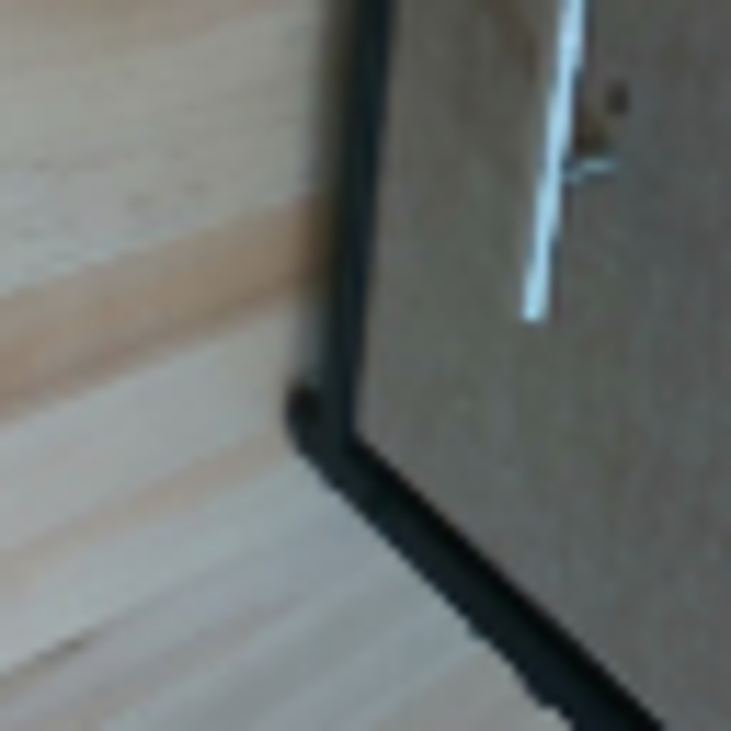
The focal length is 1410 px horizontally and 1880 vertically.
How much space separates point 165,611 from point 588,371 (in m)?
0.184

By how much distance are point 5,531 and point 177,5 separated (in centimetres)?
14.8

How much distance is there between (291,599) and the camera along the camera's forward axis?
0.626m

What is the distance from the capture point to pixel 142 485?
1.776 ft

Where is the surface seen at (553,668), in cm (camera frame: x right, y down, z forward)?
(7.4, 8.9, 54.9)

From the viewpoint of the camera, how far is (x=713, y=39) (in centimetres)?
46.5

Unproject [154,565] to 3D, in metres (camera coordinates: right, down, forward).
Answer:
(-0.082, 0.058, 0.558)

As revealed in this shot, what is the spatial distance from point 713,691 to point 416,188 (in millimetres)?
185

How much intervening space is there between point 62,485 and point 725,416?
235 millimetres

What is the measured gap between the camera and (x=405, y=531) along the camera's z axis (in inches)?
23.29

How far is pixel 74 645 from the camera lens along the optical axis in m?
0.542

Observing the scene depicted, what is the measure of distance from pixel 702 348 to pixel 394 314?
0.142 m

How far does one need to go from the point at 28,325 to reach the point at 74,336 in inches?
0.74

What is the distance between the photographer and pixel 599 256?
1.680 feet

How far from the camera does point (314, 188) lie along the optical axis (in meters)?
0.563

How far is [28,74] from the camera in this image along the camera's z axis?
0.454 m

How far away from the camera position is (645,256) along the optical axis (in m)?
0.497

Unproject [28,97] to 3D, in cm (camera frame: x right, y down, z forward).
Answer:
(-10.6, -6.4, 45.6)
